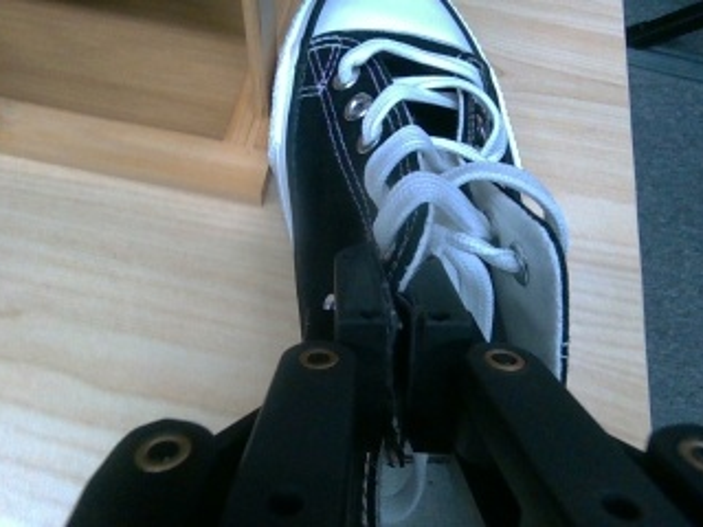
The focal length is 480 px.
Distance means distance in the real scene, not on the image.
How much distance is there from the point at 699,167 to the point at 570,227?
105.4cm

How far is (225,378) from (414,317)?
0.334ft

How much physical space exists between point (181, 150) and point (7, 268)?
7.6 cm

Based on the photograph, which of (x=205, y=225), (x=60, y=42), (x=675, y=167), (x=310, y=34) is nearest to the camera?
(x=310, y=34)

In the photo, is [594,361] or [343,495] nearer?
[343,495]

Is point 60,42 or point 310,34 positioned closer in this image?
point 310,34

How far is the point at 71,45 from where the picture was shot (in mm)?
206

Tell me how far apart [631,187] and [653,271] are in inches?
33.01

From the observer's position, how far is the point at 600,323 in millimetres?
185

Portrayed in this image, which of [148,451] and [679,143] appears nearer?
[148,451]

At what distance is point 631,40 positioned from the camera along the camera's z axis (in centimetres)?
110.0

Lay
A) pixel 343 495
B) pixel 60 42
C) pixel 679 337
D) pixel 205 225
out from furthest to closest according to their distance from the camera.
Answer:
pixel 679 337 → pixel 60 42 → pixel 205 225 → pixel 343 495

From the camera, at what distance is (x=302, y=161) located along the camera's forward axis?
14.6cm

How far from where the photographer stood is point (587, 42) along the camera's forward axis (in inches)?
9.63

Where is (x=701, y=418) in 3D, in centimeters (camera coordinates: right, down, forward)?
(59.7, 26.5, 83.0)

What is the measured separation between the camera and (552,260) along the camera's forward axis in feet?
0.348

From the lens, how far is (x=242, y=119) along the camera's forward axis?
19.3cm

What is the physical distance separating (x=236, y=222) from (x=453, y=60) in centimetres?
9.9

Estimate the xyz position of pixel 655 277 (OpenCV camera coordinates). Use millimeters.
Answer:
(573, 27, 915)

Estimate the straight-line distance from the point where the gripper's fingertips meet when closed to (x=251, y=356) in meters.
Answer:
0.072

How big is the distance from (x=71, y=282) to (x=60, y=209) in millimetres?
31

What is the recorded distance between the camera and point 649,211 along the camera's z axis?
3.170 feet

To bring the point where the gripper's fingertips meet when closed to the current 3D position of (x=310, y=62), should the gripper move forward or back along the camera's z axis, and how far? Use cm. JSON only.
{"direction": "forward", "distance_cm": 4.7}

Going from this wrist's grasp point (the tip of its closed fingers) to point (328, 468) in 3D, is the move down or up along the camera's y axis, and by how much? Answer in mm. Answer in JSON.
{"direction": "down", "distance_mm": 16}

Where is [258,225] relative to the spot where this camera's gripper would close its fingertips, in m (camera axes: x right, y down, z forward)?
(-0.042, -0.021, 0.073)

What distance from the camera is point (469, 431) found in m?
0.075

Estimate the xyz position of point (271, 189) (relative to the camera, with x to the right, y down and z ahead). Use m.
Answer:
(-0.033, -0.030, 0.192)
